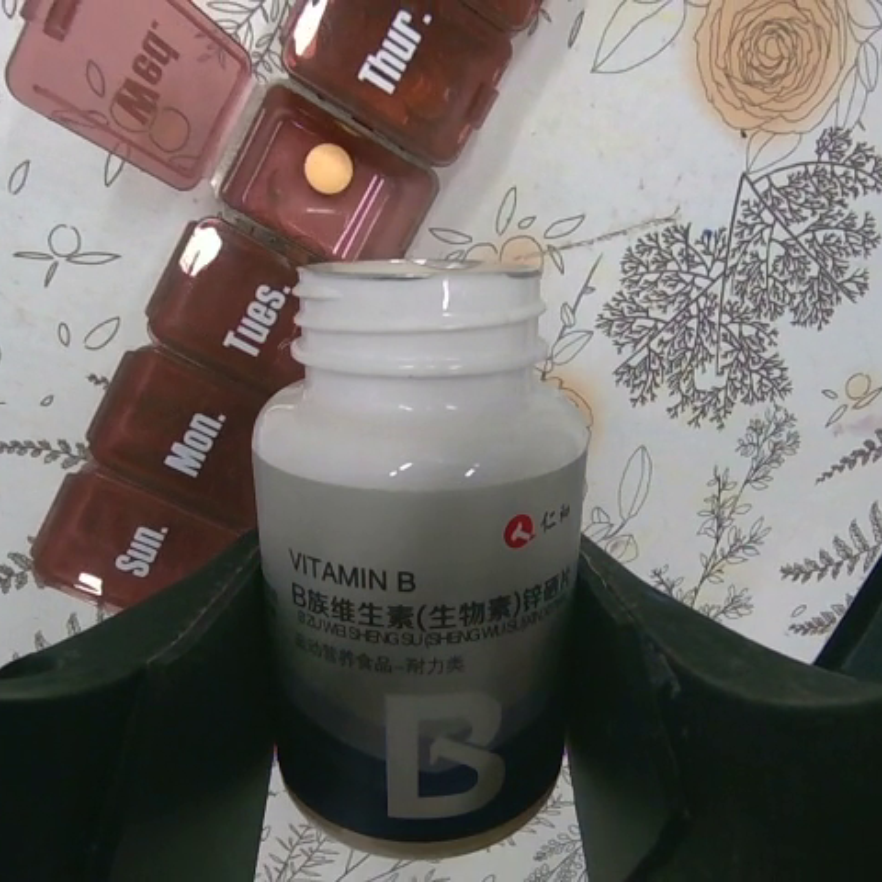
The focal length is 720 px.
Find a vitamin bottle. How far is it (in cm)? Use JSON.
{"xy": [419, 467], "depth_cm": 8.8}
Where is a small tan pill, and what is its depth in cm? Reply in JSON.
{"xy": [326, 164], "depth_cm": 14.0}
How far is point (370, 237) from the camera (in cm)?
14.7
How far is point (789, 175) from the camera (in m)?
0.177
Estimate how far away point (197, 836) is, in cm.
8.6
